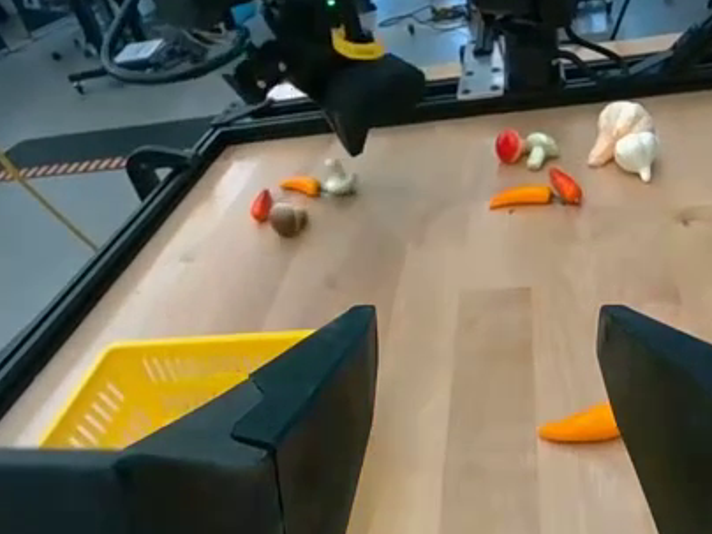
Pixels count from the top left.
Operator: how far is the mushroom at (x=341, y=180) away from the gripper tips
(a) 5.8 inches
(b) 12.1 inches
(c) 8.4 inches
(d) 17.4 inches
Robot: d
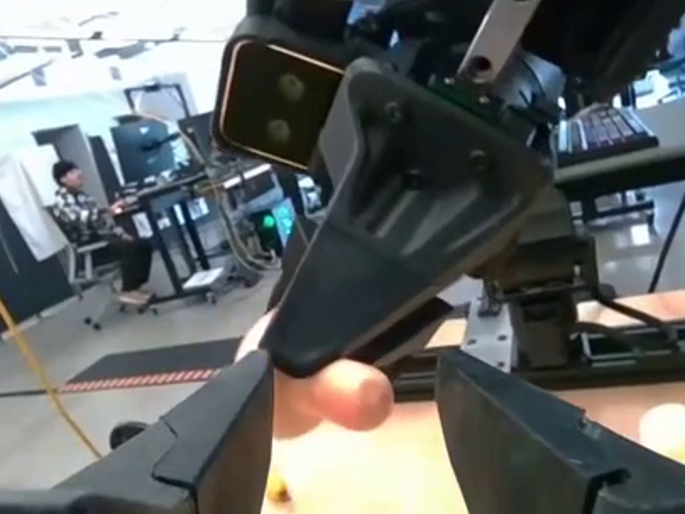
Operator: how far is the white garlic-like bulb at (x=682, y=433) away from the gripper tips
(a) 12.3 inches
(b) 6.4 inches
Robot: a
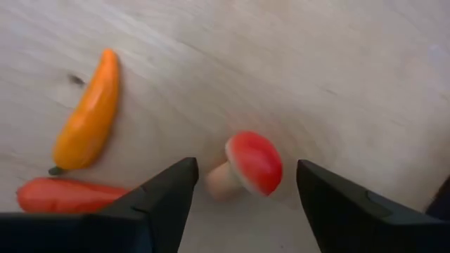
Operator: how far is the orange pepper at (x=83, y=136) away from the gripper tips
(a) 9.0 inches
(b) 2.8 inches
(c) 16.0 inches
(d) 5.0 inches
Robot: b
